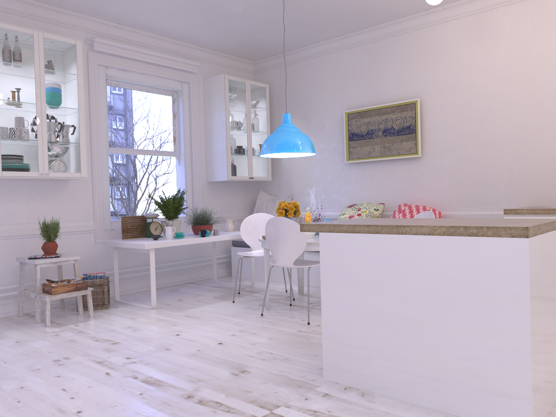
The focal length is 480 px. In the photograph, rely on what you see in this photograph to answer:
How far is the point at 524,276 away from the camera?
1.93m

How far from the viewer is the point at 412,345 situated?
2263mm

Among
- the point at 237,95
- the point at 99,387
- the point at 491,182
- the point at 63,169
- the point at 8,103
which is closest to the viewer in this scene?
the point at 99,387

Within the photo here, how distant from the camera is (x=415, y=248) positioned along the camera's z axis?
7.34 feet

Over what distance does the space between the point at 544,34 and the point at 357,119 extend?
205 cm

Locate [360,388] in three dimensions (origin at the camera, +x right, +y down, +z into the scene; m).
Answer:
(0.42, 0.92, 2.46)

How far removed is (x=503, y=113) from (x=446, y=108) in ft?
1.91

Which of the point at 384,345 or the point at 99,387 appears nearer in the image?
the point at 384,345

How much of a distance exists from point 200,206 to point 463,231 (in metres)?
4.41

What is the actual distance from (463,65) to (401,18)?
0.90 metres

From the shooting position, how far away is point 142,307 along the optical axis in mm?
4538

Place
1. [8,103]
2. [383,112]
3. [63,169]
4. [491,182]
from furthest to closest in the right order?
[383,112] → [491,182] → [63,169] → [8,103]

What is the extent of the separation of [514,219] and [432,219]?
17.5 inches

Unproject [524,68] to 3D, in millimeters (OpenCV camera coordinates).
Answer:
(2327, -1327, 4551)

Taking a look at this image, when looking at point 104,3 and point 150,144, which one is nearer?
point 104,3

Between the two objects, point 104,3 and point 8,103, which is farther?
point 104,3

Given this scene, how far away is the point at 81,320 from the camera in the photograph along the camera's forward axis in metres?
4.13

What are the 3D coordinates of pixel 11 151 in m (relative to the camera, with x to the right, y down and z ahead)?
(-2.26, -0.49, 4.08)

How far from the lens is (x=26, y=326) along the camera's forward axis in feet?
13.0

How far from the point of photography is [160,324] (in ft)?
12.7

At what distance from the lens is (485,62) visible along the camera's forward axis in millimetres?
4784

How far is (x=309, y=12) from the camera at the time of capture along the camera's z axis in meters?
5.04

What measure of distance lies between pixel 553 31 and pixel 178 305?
4.30 m
